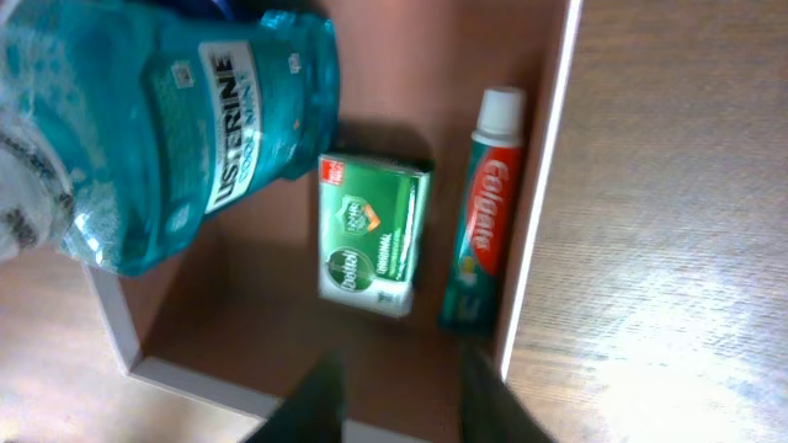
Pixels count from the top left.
- Using the green packet as the anchor, say whether the teal Listerine mouthwash bottle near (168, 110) is right or left of it in the image.
= left
- Moving the green packet so it sits at the teal Listerine mouthwash bottle: farther from the camera, or closer to the camera?
= closer
- robot gripper, reach the teal Listerine mouthwash bottle: which vertical image direction?
= up
- If someone slid the teal Listerine mouthwash bottle over to the green packet, would it travel up or down in the frame?
= down
